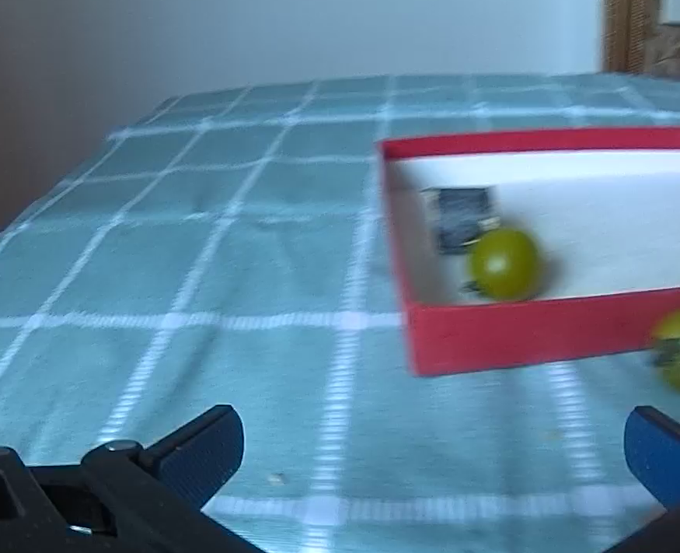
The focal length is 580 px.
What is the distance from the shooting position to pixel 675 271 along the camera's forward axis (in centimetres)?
26.7

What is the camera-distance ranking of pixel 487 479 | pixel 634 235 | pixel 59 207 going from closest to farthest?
pixel 487 479, pixel 634 235, pixel 59 207

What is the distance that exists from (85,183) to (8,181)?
0.520m

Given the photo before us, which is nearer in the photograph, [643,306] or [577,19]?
[643,306]

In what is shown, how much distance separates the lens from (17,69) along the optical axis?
2.555 feet

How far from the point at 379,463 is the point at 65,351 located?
17.2 centimetres

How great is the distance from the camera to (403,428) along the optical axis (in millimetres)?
209

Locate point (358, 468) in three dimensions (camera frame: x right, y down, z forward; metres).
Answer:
(0.005, 0.067, 0.196)

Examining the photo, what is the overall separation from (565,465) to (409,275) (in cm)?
13.2

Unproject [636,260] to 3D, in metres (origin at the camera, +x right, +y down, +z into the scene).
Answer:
(0.157, -0.009, 0.280)

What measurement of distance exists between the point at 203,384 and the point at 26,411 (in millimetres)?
87

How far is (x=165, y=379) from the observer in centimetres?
24.5

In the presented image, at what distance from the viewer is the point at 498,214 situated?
1.100 feet

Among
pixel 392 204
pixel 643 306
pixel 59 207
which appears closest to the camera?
pixel 643 306

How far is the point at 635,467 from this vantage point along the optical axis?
11.8cm

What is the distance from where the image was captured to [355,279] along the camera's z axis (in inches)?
11.79

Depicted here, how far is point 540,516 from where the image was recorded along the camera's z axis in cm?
16.6

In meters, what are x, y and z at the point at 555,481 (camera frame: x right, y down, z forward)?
(0.071, 0.070, 0.177)

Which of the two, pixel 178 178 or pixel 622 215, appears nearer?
pixel 622 215

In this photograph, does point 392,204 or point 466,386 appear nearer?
point 466,386

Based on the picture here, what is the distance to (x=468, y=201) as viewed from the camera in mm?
282

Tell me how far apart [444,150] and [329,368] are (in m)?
0.190

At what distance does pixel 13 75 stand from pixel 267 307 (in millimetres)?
776
